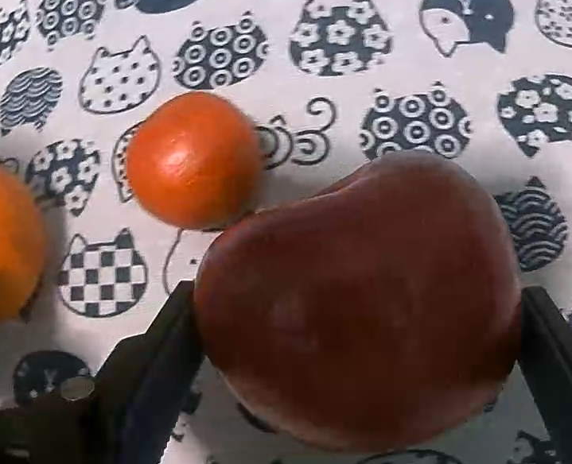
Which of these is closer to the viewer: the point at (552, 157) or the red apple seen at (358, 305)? red apple seen at (358, 305)
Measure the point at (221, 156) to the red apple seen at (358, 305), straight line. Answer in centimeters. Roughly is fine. 8
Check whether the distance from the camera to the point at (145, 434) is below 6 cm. No.
